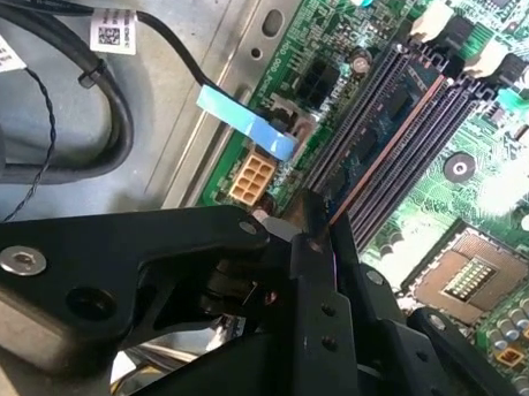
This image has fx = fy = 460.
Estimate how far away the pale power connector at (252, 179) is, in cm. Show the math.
Actual span: about 1.2 cm
Endpoints: (237, 170), (267, 187)
Apparent span = sqrt((267 - 237)^2 + (187 - 170)^2) = 34 px
Distance = focal length * actual span / apparent span = 460 * 1.2 / 34 = 16.2 cm
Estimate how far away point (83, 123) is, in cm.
18.0
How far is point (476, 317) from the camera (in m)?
0.208
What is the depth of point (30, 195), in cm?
18.8
